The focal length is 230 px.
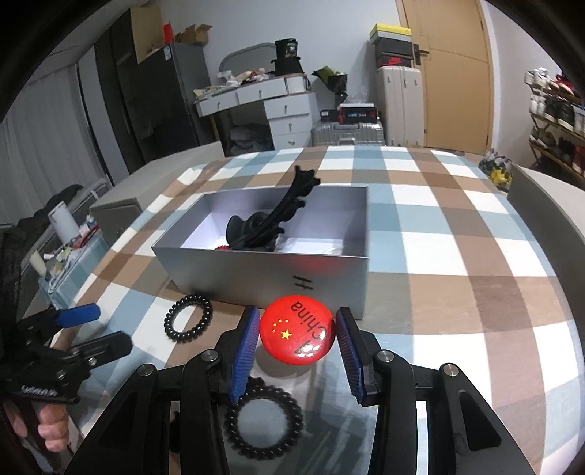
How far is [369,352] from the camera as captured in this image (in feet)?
0.251

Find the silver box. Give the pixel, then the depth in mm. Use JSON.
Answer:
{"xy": [263, 270], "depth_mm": 149}

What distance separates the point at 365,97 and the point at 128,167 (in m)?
2.718

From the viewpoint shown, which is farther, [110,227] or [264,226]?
[110,227]

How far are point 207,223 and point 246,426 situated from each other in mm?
212

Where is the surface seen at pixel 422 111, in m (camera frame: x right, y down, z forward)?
(0.853, -0.987, 1.154)

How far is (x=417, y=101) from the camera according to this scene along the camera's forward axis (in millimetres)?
1115

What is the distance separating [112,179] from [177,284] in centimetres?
332.2

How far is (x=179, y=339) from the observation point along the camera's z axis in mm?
164

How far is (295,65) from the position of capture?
123.2 centimetres

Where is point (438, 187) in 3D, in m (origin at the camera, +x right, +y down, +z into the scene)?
(0.220, -0.106, 0.297)

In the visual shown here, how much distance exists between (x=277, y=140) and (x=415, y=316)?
1764 mm

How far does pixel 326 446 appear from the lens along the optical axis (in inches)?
3.84

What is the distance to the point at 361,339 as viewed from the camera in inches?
3.32

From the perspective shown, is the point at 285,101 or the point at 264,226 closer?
the point at 264,226

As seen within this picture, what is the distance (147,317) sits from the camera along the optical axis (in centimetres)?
19.3

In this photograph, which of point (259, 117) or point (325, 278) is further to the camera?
point (259, 117)

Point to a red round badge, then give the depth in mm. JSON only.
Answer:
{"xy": [298, 336], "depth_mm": 112}

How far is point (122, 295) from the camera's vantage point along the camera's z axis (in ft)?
0.735
